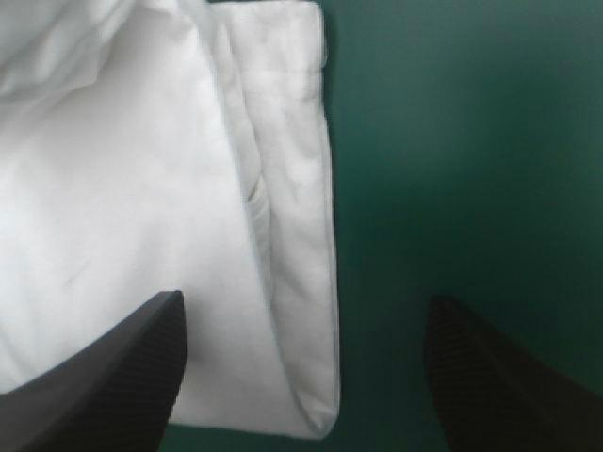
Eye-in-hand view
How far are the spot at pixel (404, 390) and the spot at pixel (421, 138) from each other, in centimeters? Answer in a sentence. The Euclidean distance from the spot at pixel (404, 390) to the spot at pixel (421, 138) measures 7.5 cm.
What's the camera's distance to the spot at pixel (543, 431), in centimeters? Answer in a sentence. Seen from the camera, the spot at pixel (543, 431) lies at a depth of 6.7 cm.
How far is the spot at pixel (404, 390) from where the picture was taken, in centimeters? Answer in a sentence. Along the camera's viewing axis, the spot at pixel (404, 390) is 14.1 cm out.
